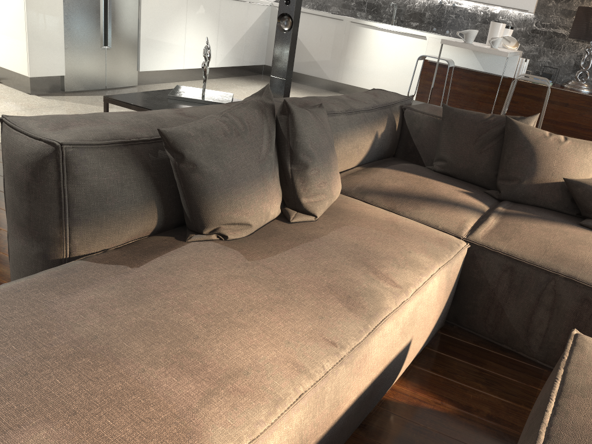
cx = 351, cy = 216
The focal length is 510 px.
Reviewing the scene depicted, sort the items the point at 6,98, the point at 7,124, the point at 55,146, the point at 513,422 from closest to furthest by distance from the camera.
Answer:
1. the point at 55,146
2. the point at 7,124
3. the point at 513,422
4. the point at 6,98

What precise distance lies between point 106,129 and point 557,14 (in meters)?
6.56

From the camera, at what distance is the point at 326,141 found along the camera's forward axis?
5.79 ft

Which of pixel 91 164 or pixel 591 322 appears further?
pixel 591 322

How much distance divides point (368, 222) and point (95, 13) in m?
3.91

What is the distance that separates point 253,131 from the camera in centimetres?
152

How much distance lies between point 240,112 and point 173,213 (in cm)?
36

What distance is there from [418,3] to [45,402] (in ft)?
23.4

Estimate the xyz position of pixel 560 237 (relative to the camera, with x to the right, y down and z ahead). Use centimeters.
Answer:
(79, 8, 193)

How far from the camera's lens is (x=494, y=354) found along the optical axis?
1915mm

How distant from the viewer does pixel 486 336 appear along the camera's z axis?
1.95 m

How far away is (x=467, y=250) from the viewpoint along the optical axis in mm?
1887

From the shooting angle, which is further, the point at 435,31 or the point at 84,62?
the point at 435,31

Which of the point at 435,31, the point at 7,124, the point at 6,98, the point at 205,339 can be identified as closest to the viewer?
the point at 205,339

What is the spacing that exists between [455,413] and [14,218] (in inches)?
53.9

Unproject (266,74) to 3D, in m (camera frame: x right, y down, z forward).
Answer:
(-1.25, -2.08, 7.44)

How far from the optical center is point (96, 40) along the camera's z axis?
177 inches

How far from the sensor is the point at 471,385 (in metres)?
1.72

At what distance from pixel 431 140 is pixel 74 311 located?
201cm

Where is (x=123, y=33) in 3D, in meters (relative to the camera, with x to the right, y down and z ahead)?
(-2.14, -1.72, 4.77)

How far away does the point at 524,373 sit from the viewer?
184 cm

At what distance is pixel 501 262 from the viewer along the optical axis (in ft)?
6.02
